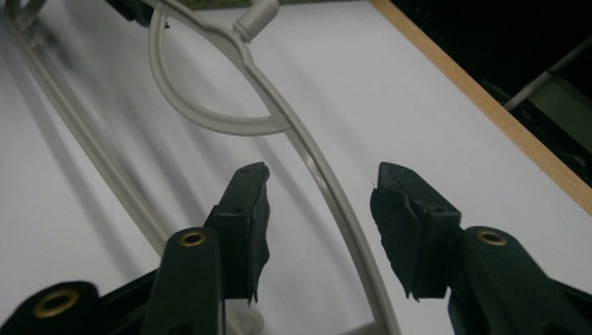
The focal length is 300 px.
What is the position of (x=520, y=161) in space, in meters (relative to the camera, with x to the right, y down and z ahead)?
(0.264, -0.007, 0.354)

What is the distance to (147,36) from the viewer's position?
0.907ft

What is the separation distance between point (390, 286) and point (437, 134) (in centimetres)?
19.0

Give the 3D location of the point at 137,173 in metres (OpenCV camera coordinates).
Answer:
(-0.106, 0.004, 0.203)

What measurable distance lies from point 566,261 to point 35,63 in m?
0.48

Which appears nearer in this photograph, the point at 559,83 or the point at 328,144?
the point at 328,144

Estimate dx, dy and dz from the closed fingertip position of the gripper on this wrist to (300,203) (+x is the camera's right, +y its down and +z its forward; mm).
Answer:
(-5, 21, 119)

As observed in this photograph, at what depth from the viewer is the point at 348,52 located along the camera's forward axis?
0.37m

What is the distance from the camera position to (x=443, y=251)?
72 mm

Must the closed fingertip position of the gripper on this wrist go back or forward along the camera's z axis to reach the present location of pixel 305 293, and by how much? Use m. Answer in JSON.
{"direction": "forward", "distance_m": 0.083}

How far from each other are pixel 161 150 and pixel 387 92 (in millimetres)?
250

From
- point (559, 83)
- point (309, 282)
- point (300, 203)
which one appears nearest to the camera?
point (309, 282)

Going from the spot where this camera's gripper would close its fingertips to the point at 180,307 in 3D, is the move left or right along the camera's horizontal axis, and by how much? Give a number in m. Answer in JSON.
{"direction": "left", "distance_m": 0.028}

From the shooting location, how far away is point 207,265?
0.198 ft

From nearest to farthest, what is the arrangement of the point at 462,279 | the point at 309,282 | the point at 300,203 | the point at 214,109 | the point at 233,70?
the point at 462,279 < the point at 309,282 < the point at 300,203 < the point at 214,109 < the point at 233,70

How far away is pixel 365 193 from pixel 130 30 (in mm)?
257

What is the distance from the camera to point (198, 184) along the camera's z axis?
0.700 ft

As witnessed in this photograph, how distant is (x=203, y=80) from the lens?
10.58 inches

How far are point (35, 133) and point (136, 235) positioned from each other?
0.10 meters

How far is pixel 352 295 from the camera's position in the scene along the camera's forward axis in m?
0.20

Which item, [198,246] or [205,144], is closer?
[198,246]

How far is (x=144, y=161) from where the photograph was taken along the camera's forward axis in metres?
0.21

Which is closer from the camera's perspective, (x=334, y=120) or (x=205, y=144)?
(x=205, y=144)

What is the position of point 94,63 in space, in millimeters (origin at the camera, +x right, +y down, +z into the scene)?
(-162, -83, 242)

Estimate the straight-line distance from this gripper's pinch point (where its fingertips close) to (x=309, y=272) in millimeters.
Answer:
112

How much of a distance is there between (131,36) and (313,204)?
22.0cm

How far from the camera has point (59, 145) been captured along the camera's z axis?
0.646 feet
